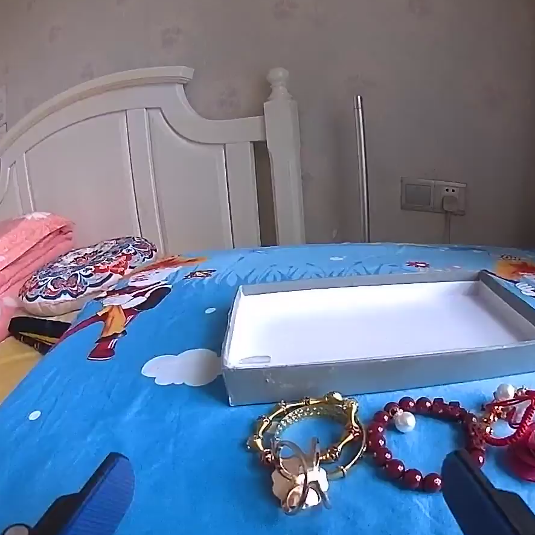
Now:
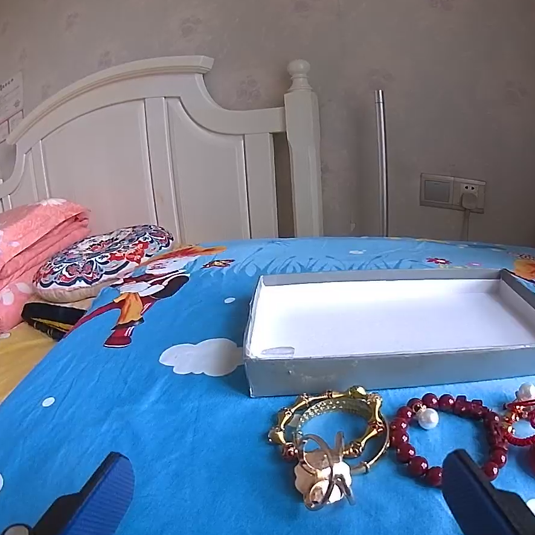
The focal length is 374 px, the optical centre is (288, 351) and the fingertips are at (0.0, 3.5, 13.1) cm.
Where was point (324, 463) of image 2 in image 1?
[301, 468]
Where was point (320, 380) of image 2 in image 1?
[298, 387]
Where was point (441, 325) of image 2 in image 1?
[419, 328]
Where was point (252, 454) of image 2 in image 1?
[231, 462]
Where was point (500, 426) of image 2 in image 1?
[478, 426]
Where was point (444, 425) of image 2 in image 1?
[422, 428]
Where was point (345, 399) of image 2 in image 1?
[322, 405]
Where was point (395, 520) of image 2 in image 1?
[373, 523]
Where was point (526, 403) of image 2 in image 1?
[505, 403]
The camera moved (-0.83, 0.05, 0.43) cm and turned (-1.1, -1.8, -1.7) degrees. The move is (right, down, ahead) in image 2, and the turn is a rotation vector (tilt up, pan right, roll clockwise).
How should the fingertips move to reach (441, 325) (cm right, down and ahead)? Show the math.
Same point in image 1: (419, 328)
Lens distortion: small
Without the rotation = (419, 328) rotated by (1.1, 1.8, 1.7) degrees = (433, 325)
Disparity in x = 433 − 441 = -8 px, too small to triangulate
Estimated depth ≈ 34.2 cm
Right of the camera ≈ 14.9 cm
Down from the camera ≈ -2.6 cm
From the fingertips = (right, down, depth) − fingertips = (14.9, -2.6, 34.2) − (0.0, 3.5, 13.1) = (14.9, -6.1, 21.1) cm
Between the fingers? no
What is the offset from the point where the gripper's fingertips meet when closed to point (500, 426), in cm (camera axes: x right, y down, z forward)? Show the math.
Same point in image 1: (478, 426)
Lens distortion: too large to triangulate
Estimated depth ≈ 21.2 cm
Right of the camera ≈ 13.9 cm
Down from the camera ≈ 4.9 cm
From the fingertips = (right, down, depth) − fingertips = (13.9, 4.9, 21.2) − (0.0, 3.5, 13.1) = (13.9, 1.4, 8.1) cm
Between the fingers? no
